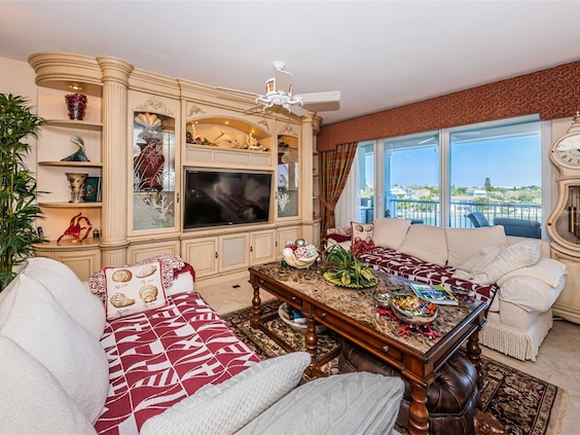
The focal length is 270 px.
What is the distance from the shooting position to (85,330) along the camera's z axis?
125cm

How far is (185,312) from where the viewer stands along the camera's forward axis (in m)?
1.89

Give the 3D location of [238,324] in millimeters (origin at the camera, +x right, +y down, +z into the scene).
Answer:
(-493, 1029, 2656)

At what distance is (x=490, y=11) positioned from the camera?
198cm

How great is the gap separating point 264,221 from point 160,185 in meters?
1.62

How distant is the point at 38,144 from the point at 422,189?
190 inches

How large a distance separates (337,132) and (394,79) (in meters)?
1.89

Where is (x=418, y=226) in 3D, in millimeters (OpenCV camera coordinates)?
(1729, 125, 3634)

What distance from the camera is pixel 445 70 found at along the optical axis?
114 inches

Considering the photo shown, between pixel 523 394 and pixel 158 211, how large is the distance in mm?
3784

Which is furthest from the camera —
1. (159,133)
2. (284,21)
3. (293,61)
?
(159,133)

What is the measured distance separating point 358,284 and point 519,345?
1363 millimetres

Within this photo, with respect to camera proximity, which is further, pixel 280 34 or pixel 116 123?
pixel 116 123

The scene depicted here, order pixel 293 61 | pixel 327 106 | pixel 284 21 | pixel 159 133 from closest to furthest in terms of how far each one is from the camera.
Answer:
pixel 284 21, pixel 293 61, pixel 159 133, pixel 327 106

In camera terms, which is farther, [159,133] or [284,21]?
[159,133]

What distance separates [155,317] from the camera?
1.83m

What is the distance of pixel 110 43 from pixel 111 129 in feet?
2.64

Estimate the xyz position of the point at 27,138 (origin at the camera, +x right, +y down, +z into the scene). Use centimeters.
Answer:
(-273, -82, 294)

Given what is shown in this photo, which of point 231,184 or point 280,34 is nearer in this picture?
point 280,34

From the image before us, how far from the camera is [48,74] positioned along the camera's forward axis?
9.22 feet

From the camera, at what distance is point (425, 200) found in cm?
407

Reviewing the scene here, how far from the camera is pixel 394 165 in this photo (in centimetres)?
445

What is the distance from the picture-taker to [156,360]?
4.57 ft
